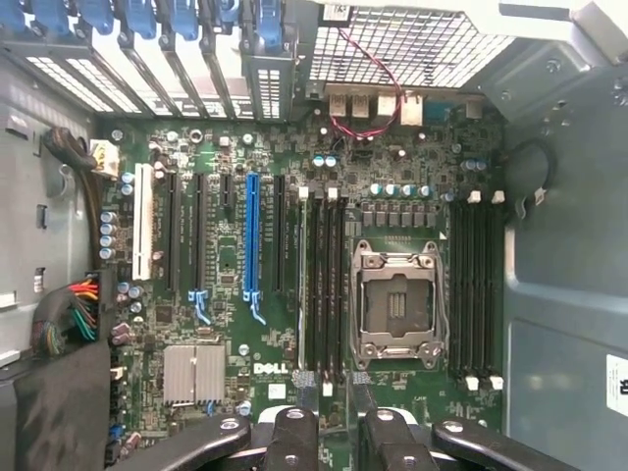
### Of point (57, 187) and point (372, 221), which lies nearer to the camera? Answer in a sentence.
Point (57, 187) is closest.

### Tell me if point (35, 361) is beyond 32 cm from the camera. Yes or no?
no

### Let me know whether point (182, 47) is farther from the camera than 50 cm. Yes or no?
no

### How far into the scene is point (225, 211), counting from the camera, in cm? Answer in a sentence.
Its depth is about 30.5 cm.

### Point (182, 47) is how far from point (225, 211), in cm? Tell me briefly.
13.2 cm

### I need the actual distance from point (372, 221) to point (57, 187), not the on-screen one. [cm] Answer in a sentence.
They're about 22.4 cm apart.

